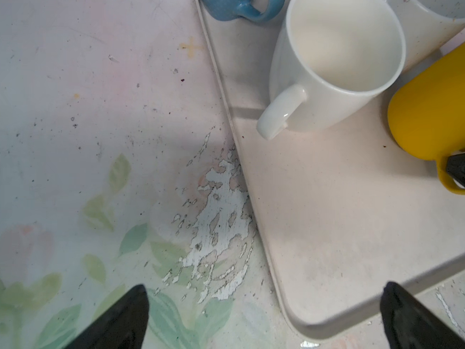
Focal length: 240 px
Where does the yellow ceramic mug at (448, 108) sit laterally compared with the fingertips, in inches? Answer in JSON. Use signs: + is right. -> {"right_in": 5.7}
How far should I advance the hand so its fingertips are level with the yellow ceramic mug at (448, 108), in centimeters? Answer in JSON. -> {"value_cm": 11.9}
